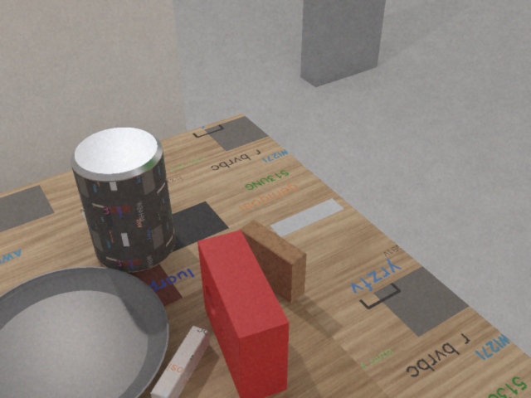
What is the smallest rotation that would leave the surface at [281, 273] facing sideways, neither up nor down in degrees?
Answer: 0
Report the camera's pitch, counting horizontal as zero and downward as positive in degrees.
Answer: 39
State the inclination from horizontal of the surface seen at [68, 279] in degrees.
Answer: 32
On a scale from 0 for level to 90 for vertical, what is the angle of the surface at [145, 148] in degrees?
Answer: 0
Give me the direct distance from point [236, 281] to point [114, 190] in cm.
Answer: 13
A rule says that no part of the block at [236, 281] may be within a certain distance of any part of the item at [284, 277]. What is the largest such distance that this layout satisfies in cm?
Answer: 2
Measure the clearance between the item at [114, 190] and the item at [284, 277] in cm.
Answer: 7
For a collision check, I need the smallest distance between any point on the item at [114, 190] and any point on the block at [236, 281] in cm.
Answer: 7
